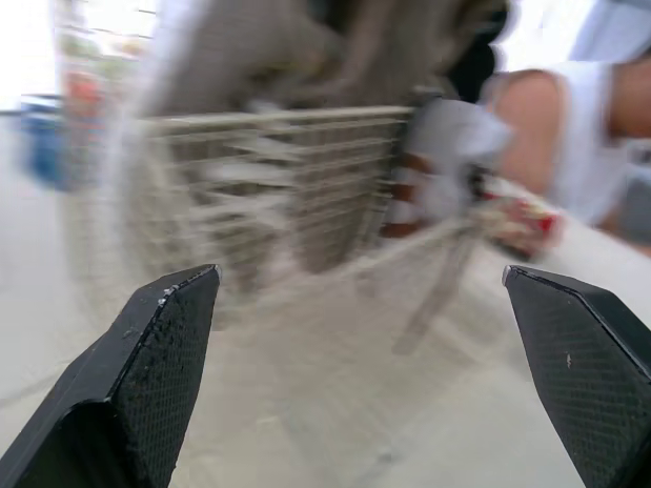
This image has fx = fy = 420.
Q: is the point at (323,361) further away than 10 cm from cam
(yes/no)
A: yes
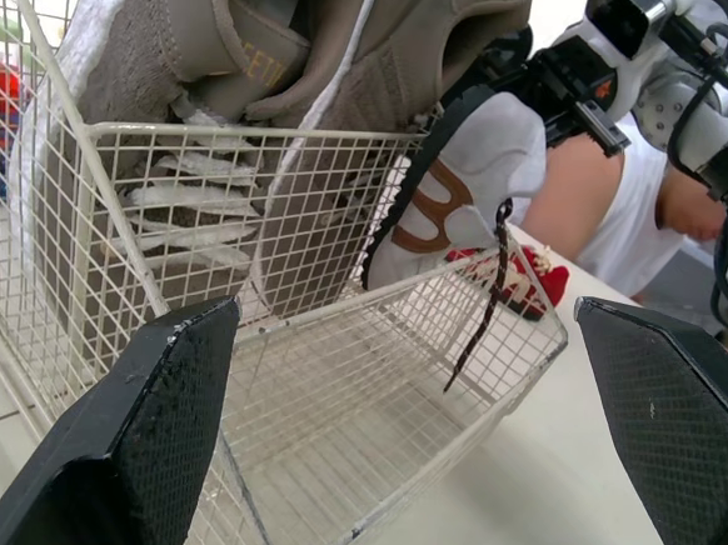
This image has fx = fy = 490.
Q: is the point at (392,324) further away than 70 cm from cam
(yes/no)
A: no
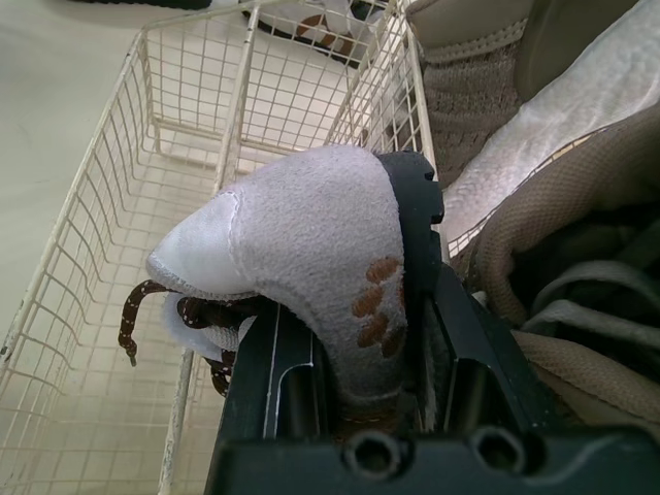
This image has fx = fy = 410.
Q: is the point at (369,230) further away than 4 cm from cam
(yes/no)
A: yes
